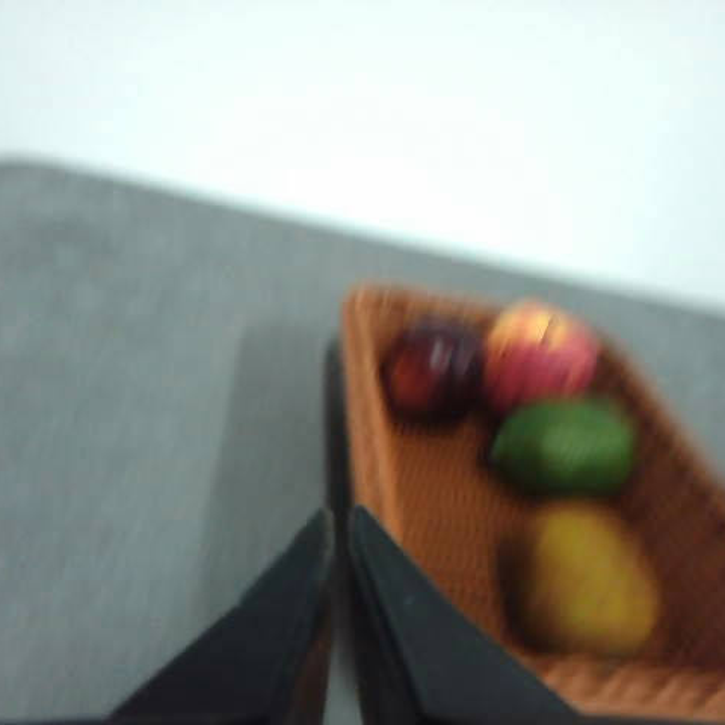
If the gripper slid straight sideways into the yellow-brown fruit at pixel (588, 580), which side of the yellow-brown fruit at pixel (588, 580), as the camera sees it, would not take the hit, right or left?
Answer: right
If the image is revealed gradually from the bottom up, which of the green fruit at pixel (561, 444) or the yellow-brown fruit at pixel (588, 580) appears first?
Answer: the yellow-brown fruit
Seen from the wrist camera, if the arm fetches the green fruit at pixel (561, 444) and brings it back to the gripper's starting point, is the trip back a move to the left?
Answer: yes
